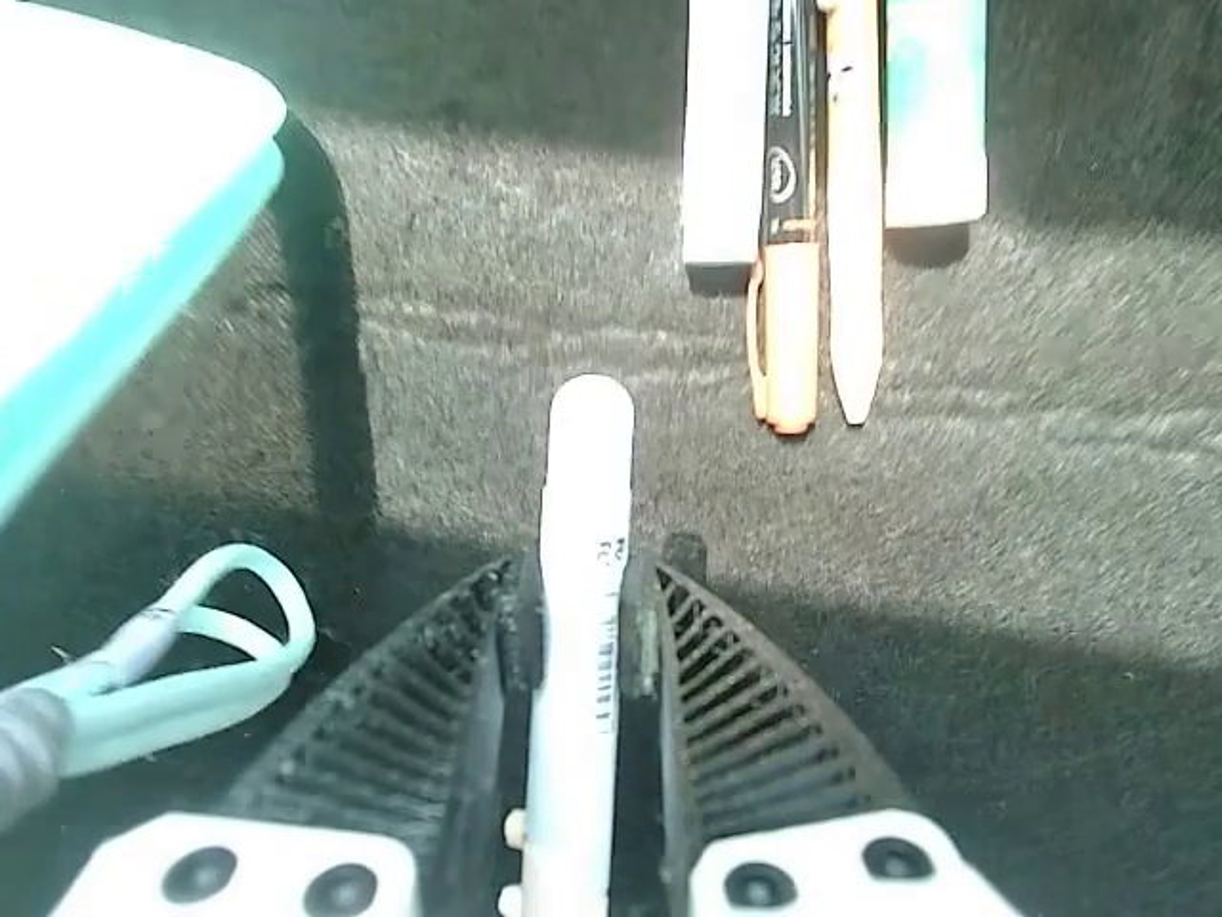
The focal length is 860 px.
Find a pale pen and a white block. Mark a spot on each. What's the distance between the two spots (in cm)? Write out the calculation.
Pale pen: at (854, 230), depth ≈ 20.1 cm
White block: at (724, 134), depth ≈ 19.8 cm
Gap in the image plane ≈ 3.7 cm
Depth gap = 20.1 - 19.8 = 0.3 cm
Total distance = √(gap in the image plane² + depth gap²) = √(3.7² + 0.3²) = 3.7 cm
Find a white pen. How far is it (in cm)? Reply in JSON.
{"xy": [577, 497], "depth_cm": 13.9}
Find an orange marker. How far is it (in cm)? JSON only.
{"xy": [787, 251], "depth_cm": 20.3}
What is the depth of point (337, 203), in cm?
20.8
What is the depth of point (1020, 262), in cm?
20.4
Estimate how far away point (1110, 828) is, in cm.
22.4
